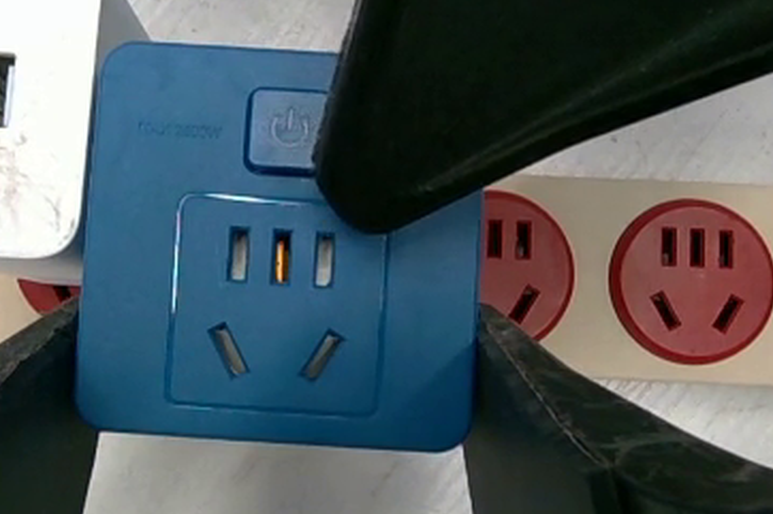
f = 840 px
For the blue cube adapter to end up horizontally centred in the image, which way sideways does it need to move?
right
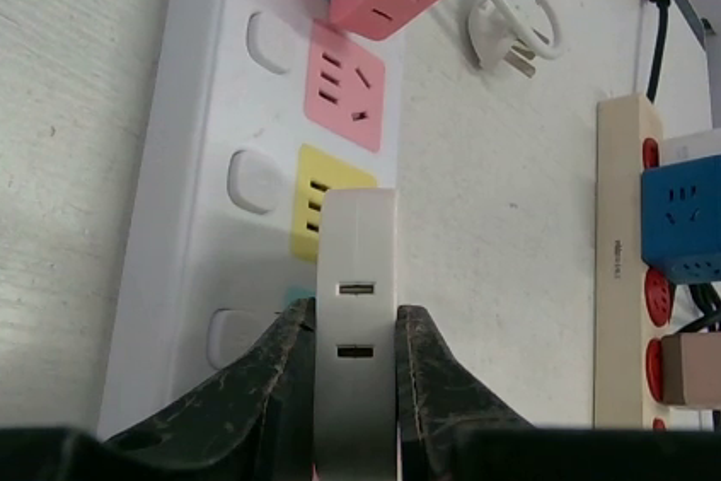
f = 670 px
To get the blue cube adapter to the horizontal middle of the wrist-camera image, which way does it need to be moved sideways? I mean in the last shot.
left
